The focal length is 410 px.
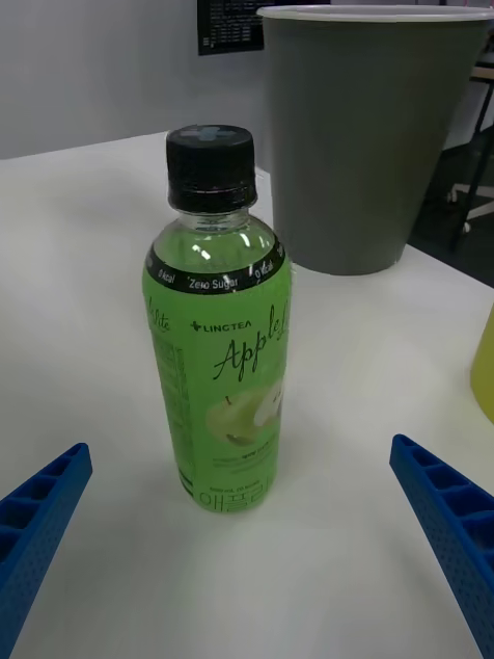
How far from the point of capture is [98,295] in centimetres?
42.1

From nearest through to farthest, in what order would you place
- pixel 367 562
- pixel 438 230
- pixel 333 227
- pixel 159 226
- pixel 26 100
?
pixel 367 562 < pixel 333 227 < pixel 159 226 < pixel 26 100 < pixel 438 230

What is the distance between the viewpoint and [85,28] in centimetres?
138.8

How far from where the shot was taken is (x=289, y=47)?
0.33m

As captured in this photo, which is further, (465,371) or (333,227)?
(333,227)

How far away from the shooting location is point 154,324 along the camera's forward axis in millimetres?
167

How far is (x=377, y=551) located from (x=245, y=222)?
0.654ft

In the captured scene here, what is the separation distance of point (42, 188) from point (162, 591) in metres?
0.63

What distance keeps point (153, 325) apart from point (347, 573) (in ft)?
0.57

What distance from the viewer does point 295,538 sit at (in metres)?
0.24

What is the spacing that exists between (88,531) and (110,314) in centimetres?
21.5

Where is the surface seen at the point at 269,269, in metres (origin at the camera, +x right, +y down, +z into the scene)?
(0.008, -0.022, 0.153)

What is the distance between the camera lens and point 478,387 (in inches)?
12.34

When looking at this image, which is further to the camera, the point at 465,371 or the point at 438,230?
the point at 438,230

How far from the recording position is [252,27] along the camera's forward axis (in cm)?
138.4

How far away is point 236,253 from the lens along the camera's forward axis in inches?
5.80

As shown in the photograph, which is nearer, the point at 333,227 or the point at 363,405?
the point at 363,405

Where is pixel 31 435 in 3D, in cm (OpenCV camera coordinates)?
(-15.3, 7.5, 28.5)

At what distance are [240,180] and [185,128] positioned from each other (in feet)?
0.09

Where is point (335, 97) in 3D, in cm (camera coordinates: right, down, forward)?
(7.3, -19.0, 33.3)

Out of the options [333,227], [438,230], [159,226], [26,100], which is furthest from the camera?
[438,230]

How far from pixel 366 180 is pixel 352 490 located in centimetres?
27.1

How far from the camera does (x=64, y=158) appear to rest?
75.6cm
